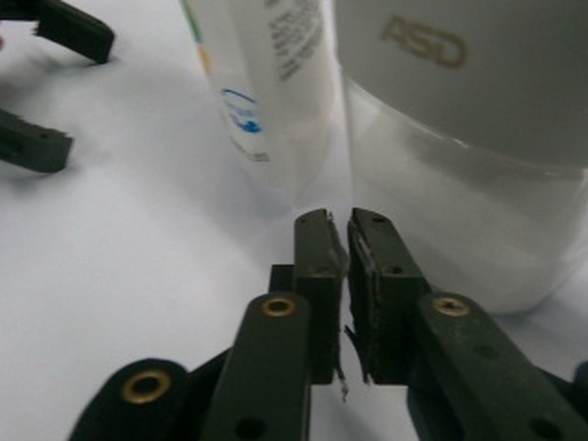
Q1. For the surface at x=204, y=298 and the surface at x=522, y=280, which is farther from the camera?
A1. The surface at x=204, y=298 is farther.

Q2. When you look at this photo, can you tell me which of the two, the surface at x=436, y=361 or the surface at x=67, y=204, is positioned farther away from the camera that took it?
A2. The surface at x=67, y=204 is deeper.

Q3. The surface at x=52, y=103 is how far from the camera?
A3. 236mm or so.

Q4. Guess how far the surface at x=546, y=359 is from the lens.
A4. Somewhere near 113mm.

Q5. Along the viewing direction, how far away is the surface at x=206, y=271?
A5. Around 152mm.

